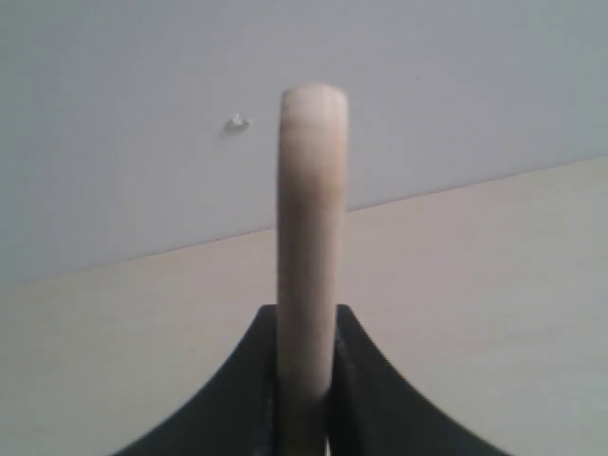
Q1. Identify the one closer to the camera: point 41,211 or point 59,73. Tell me briefly.
A1. Point 59,73, I think.

Q2. Please determine whether point 446,382 is closer to the camera than point 155,211. Answer yes or no.
A2. Yes

Q3. For this image, determine the depth of point 546,224. No need to be exact. Tell me briefly.
A3. I'd estimate 42 cm.

Q4. What distance is point 173,85 from the camera at? No need to be exact. Tell me briefly.
A4. Its depth is about 44 cm.

Q5. How far into the scene is point 430,234, counting from the camera? No need to be exact. Tell me briefly.
A5. 45 cm from the camera.

Q6. Please determine how far apart point 173,85 and point 155,211 are. No need to be exact. Tell me briefly.
A6. Somewhere around 14 cm.

